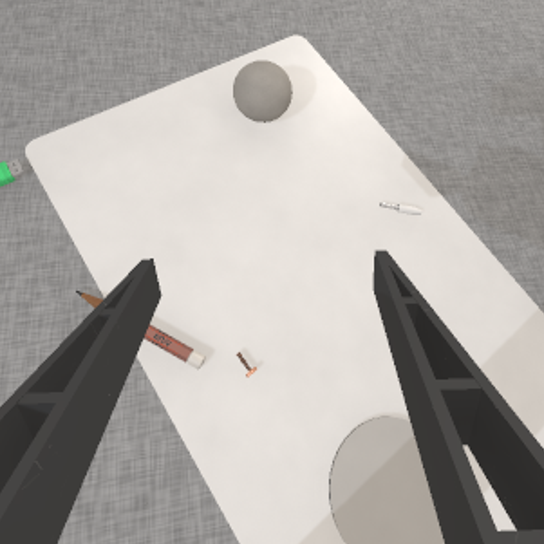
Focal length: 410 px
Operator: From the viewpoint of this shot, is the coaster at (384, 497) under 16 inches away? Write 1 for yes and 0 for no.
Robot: 1
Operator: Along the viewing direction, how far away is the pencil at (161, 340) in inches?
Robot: I'd say 12.7 inches.
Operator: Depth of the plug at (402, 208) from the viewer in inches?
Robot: That's 14.9 inches.
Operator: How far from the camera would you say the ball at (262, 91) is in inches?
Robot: I'd estimate 13.7 inches.
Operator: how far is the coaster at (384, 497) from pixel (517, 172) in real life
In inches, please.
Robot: 13.2 inches or so.
